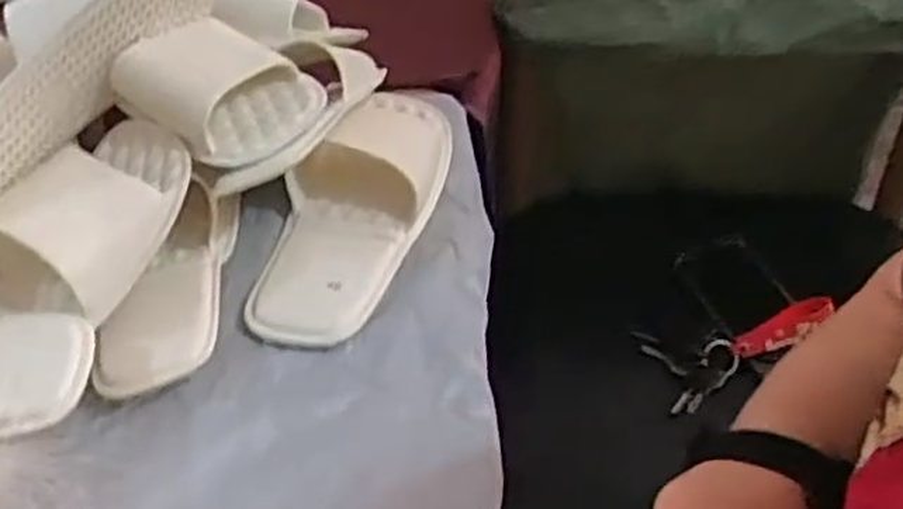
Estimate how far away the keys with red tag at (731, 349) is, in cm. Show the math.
Endpoints: (639, 350), (833, 311)
Actual span ≈ 18.4 cm
Span in pixels = sqrt((833 - 639)^2 + (350 - 311)^2) = 198 px
Focal length ≈ 930 px
Depth = focal length * actual span / span in pixels = 930 * 18.4 / 198 = 86.4 cm
